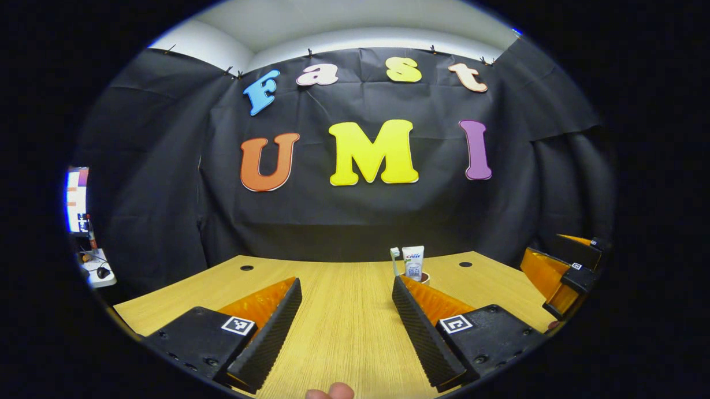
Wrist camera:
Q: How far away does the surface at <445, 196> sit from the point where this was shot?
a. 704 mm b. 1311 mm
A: a
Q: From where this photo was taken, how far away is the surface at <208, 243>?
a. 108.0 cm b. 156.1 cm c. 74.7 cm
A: c
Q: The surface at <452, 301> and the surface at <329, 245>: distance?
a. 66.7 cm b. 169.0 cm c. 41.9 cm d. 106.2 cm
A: a
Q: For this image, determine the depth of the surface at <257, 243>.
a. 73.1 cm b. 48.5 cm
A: a
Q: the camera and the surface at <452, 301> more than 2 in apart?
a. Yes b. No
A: a
